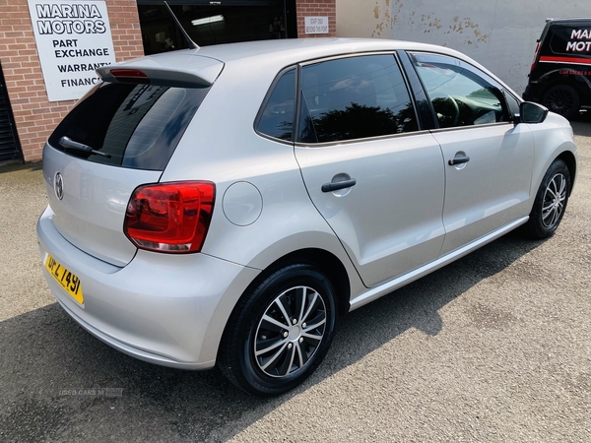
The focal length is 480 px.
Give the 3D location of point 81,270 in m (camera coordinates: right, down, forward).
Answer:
(-1.01, 0.23, 2.28)

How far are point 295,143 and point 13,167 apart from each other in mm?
6231

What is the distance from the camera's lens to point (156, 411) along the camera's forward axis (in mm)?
2400

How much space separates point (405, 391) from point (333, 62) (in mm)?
1786

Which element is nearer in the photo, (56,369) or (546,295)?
(56,369)

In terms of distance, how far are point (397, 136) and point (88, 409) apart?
2.20 meters

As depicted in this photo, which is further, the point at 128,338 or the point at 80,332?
the point at 80,332

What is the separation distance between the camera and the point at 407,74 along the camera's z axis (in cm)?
293

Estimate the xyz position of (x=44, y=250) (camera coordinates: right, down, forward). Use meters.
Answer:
(-1.39, 0.16, 2.68)

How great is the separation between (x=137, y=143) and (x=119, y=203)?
29 centimetres

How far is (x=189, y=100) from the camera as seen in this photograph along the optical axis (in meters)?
2.16

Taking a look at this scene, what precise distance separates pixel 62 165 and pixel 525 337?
2.80 metres

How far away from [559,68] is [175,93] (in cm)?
1040

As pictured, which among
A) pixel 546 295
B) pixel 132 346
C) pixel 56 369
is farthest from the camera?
pixel 546 295

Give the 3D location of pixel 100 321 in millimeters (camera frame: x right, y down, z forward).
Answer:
(-908, 466, 2250)

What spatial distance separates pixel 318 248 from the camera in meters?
2.40

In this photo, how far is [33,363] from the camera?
2.76m

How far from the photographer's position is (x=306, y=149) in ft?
7.82

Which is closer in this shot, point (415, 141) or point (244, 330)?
point (244, 330)

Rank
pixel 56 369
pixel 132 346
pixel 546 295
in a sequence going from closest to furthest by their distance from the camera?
pixel 132 346 < pixel 56 369 < pixel 546 295

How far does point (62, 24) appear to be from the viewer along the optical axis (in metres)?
6.98

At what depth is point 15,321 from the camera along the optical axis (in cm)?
318

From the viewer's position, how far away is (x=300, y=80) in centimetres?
244
